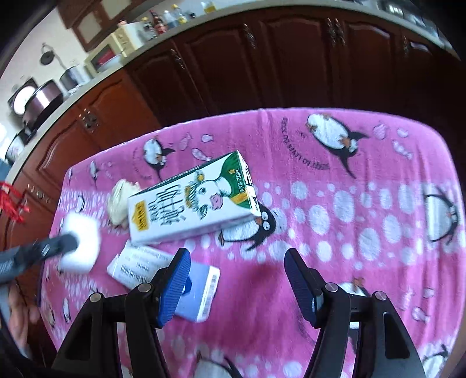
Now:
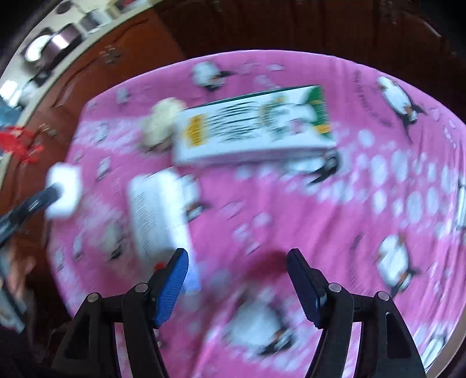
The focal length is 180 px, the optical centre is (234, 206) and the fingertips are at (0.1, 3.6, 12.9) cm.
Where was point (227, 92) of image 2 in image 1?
[170, 168]
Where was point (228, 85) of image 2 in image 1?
[170, 162]
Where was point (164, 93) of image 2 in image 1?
[124, 170]
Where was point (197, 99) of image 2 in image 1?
[148, 178]
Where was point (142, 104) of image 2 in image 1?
[108, 180]
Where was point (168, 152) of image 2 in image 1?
[128, 231]
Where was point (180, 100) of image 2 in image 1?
[133, 181]
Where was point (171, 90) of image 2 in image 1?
[129, 167]
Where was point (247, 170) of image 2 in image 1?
[191, 244]
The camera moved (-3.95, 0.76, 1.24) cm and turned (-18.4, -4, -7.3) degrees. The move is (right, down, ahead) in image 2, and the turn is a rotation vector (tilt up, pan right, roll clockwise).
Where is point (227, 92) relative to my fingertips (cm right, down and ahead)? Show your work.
In image 1: (170, 168)
Lens distortion: too large to triangulate
Depth ≈ 13.8 cm
Right of the camera ≈ -0.6 cm
Down from the camera ≈ -10.3 cm
Offset = (right, down, depth) − fingertips = (-0.6, -10.3, 13.8) − (0.1, 3.6, 12.9) = (-0.7, -13.9, 0.9) cm
If I closed now, would that point be between the fingertips? no
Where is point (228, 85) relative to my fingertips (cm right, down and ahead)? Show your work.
In image 1: (170, 162)
Lens distortion: too large to triangulate
Depth ≈ 13.7 cm
Right of the camera ≈ -0.5 cm
Down from the camera ≈ -11.0 cm
Offset = (right, down, depth) − fingertips = (-0.5, -11.0, 13.7) − (0.1, 3.6, 12.9) = (-0.6, -14.6, 0.8) cm
If I closed now, would that point be between the fingertips? no
